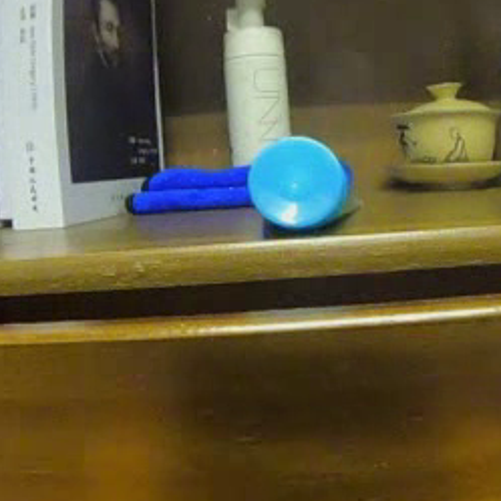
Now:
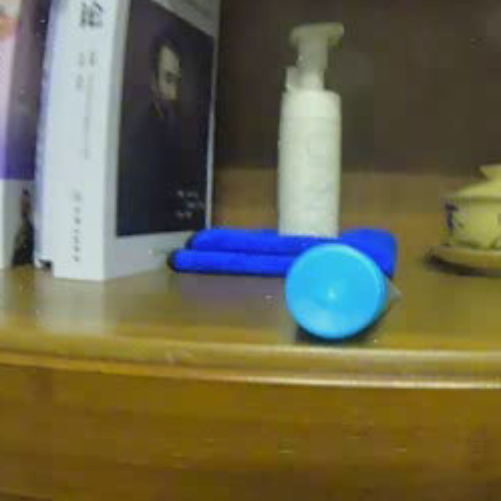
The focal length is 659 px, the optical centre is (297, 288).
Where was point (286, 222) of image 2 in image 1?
[240, 155]
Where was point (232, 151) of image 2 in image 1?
[179, 100]
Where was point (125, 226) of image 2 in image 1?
[80, 173]
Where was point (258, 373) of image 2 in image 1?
[233, 272]
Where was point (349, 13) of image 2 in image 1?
out of view
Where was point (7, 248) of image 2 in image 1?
out of view
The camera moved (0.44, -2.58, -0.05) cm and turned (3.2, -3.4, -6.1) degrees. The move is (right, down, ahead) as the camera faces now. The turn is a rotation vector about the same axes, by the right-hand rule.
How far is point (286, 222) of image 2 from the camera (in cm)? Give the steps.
Same point in image 1: (240, 155)
Lens distortion: too large to triangulate
Depth by eye ≈ 45.1 cm
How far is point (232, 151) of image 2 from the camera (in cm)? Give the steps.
Same point in image 1: (179, 100)
Lens distortion: too large to triangulate
Depth by eye ≈ 54.8 cm
